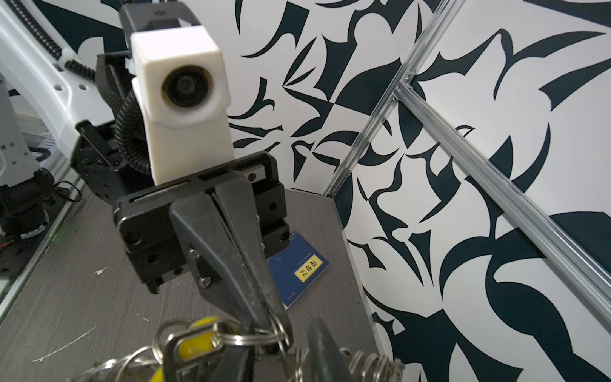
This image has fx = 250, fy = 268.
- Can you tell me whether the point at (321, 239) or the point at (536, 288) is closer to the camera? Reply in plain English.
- Of the point at (321, 239) and the point at (536, 288), the shallower in depth is the point at (536, 288).
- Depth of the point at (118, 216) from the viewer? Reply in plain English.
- From the viewpoint of this photo, the point at (118, 216) is 0.122 metres away.
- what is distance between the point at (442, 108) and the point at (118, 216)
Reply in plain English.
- The distance separating the point at (442, 108) and the point at (118, 216) is roughly 0.670 metres.
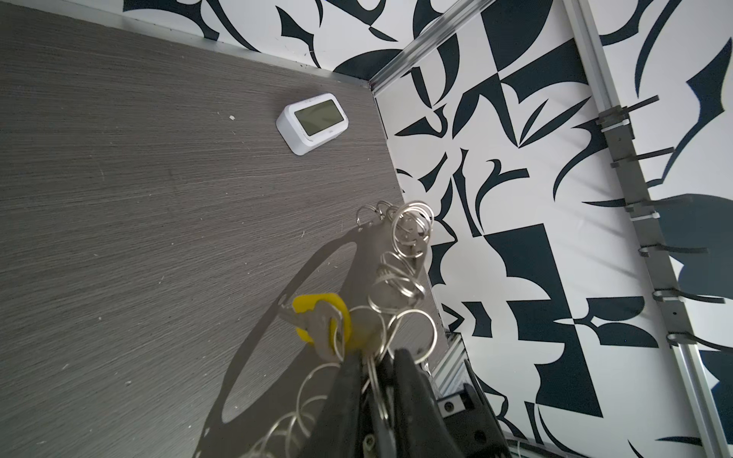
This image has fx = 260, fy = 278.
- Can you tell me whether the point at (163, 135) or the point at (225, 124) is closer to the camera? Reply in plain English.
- Of the point at (163, 135) and the point at (225, 124), the shallower in depth is the point at (163, 135).
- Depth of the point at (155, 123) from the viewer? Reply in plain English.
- From the viewpoint of this photo, the point at (155, 123) is 0.342 metres away.
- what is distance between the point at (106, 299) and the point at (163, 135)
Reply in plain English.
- The distance separating the point at (106, 299) and the point at (163, 135) is roughly 0.199 metres.
